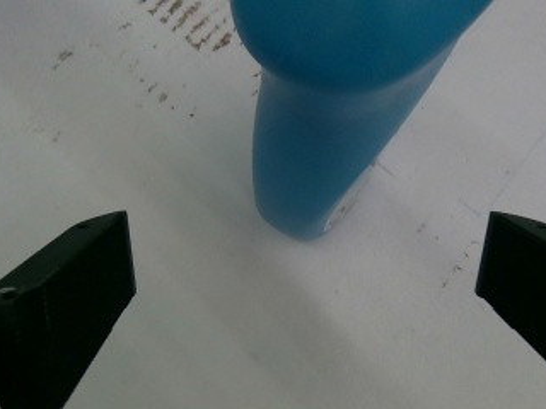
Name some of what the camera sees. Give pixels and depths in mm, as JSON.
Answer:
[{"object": "bottle", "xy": [336, 111], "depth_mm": 77}, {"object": "sheet", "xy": [168, 282], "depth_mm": 198}]

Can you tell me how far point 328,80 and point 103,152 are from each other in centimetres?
19.0

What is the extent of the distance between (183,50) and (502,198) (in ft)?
0.697

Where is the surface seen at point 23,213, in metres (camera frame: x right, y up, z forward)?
(-0.143, -0.005, 0.210)

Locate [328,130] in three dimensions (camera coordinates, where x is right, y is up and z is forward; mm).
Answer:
(13, 17, 87)

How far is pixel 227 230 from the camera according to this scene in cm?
20.5

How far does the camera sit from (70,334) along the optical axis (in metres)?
0.070

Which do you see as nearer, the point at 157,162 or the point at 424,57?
the point at 424,57

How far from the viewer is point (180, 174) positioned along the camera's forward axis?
21.5 cm

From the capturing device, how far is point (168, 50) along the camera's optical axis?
0.240 meters

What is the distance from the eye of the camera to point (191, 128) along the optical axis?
22.3 centimetres

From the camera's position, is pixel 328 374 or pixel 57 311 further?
pixel 328 374

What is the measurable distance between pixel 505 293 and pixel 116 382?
0.583ft

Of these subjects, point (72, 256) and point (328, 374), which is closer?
point (72, 256)

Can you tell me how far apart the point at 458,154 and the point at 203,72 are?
16.2 centimetres

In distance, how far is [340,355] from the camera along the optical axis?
18.4cm

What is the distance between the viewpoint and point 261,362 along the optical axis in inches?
7.25

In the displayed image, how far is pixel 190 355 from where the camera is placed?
0.186m
